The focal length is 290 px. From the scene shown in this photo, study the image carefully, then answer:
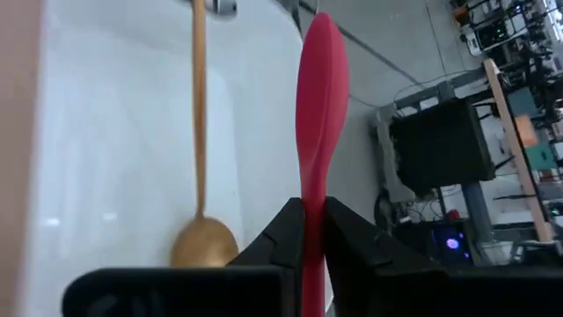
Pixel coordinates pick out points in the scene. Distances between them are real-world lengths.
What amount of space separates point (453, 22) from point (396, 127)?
12.470 feet

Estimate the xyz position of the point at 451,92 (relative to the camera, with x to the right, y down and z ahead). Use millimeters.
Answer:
(1253, -509, 2110)

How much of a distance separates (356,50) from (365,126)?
0.688 meters

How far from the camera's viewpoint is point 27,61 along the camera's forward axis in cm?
15.2

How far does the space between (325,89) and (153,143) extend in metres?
0.134

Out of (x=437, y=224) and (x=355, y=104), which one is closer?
(x=437, y=224)

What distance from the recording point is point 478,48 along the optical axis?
425.9 centimetres

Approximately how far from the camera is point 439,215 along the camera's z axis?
2.098 metres

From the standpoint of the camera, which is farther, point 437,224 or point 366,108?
point 366,108

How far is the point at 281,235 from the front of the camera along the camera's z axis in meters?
0.073

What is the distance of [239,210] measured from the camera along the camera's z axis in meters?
0.216

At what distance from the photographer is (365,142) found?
2104 millimetres

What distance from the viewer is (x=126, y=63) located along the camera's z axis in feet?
0.616

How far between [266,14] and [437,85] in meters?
2.425

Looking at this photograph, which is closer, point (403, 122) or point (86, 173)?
point (86, 173)

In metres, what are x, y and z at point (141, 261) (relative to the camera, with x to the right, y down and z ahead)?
(-0.083, 0.059, 0.165)

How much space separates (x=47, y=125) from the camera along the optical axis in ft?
0.495

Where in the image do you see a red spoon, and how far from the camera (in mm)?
[318,105], 101 mm
